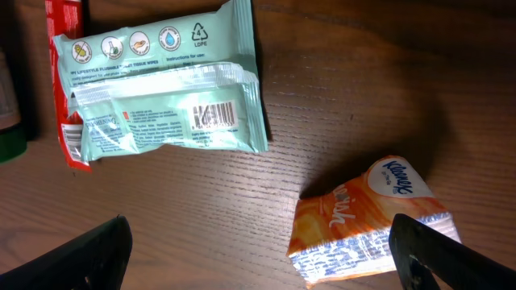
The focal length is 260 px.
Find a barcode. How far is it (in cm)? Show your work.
Location: (212, 116)
Edge pixels: (190, 119), (235, 113)
Apparent size = √((235 - 190)² + (119 - 113)²) = 45 px
Actual size ≈ 2.7 cm
Depth = focal length × actual size / apparent size = 260 × 2.7 / 45 = 15.6 cm
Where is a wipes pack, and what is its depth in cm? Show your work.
Location: (187, 107)
Edge pixels: (81, 115), (260, 106)
Apparent size = √((260 - 81)² + (115 - 106)²) = 179 px
Actual size ≈ 11.5 cm
Depth = focal length × actual size / apparent size = 260 × 11.5 / 179 = 16.7 cm
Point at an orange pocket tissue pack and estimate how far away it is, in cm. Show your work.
Location: (339, 250)
Edge pixels: (289, 257), (432, 194)
Apparent size = √((432 - 289)² + (257 - 194)²) = 156 px
Actual size ≈ 7.0 cm
Depth = focal length × actual size / apparent size = 260 × 7.0 / 156 = 11.7 cm
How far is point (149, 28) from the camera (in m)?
0.14
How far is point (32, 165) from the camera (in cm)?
23.3
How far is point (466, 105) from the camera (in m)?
0.13
